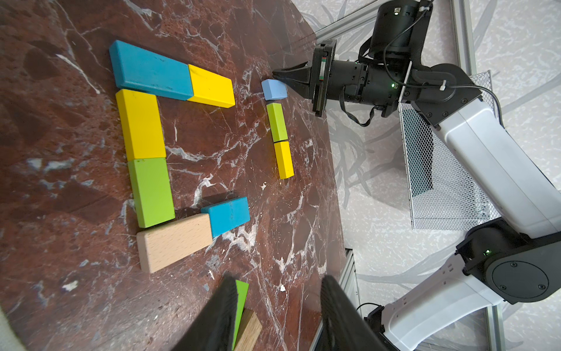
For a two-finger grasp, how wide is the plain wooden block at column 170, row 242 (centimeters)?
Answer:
3.1 centimetres.
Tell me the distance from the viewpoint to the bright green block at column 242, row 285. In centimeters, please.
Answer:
22.6 centimetres.
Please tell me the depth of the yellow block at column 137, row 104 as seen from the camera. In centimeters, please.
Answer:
15.4 centimetres.
